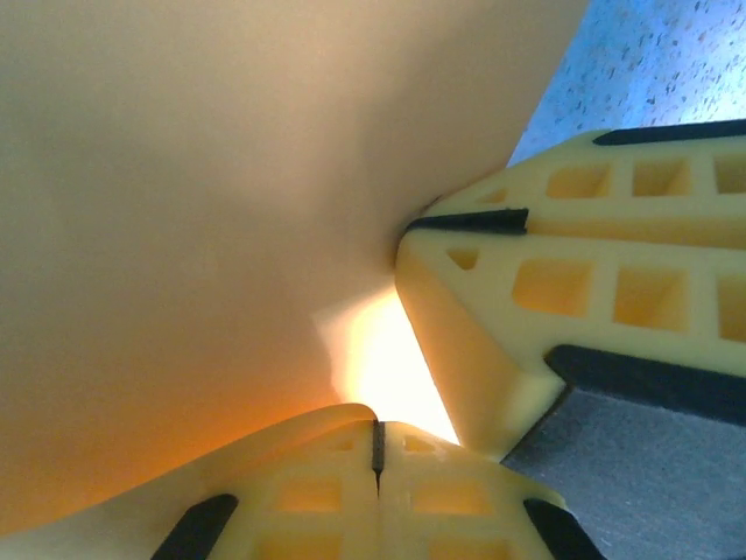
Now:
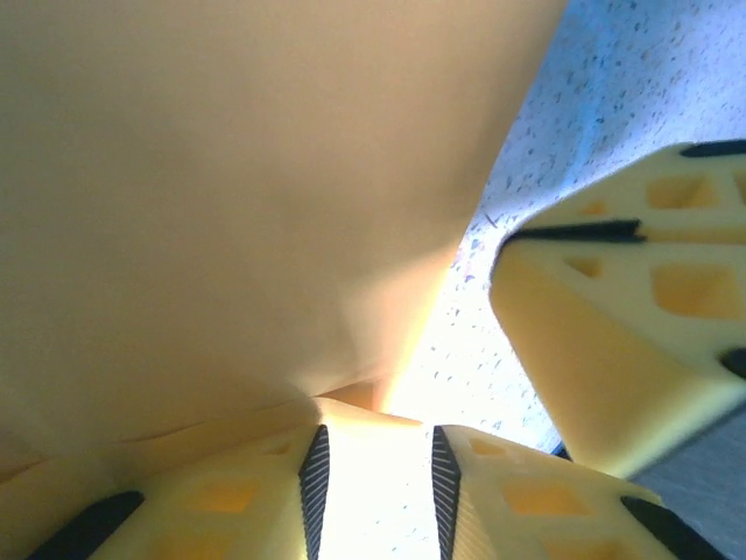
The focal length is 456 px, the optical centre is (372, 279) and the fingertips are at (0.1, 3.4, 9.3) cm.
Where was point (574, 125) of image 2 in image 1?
[624, 103]
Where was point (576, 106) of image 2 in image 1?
[628, 84]
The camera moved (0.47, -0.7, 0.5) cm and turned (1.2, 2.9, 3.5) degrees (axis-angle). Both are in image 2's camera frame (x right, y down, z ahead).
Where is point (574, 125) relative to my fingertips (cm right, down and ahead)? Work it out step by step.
Same point in image 1: (624, 103)
Lens distortion: small
Without the rotation = (624, 103) rotated by (-1.2, -2.9, -3.5) degrees = (582, 104)
Disparity in y = 104 − 125 = -21 px
Pixels from centre = 104 − 279 = -175 px
Depth = (focal length × move down − pixels from centre × move ahead) ÷ disparity = (456 × (-0.7) − (-175) × 0.5) ÷ (-21) = (-319.2 − (-87.5)) ÷ (-21) = -231.7 ÷ (-21) = 11.0 cm
Right of the camera = (x − centre x) × depth ÷ focal length = (574 − 372) × 11.0 ÷ 456 = 4.9 cm
Down from the camera = (y − centre y) × depth ÷ focal length = (125 − 279) × 11.0 ÷ 456 = -3.7 cm
From the fingertips = (right, down, depth) − fingertips = (4.9, -3.7, 11.0) − (0.1, 3.4, 9.3) = (4.8, -7.1, 1.7) cm
Between the fingers? no
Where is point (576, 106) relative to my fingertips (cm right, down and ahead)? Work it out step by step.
Same point in image 1: (628, 84)
Lens distortion: small
Without the rotation = (628, 84) rotated by (-1.2, -2.9, -3.5) degrees = (585, 86)
Disparity in y = 86 − 106 = -20 px
Pixels from centre = 86 − 279 = -193 px
Depth = (focal length × move down − pixels from centre × move ahead) ÷ disparity = (456 × (-0.7) − (-193) × 0.5) ÷ (-20) = (-319.2 − (-96.5)) ÷ (-20) = -222.7 ÷ (-20) = 11.1 cm
Right of the camera = (x − centre x) × depth ÷ focal length = (576 − 372) × 11.1 ÷ 456 = 5.0 cm
Down from the camera = (y − centre y) × depth ÷ focal length = (106 − 279) × 11.1 ÷ 456 = -4.2 cm
From the fingertips = (right, down, depth) − fingertips = (5.0, -4.2, 11.1) − (0.1, 3.4, 9.3) = (4.9, -7.6, 1.8) cm
Between the fingers? no
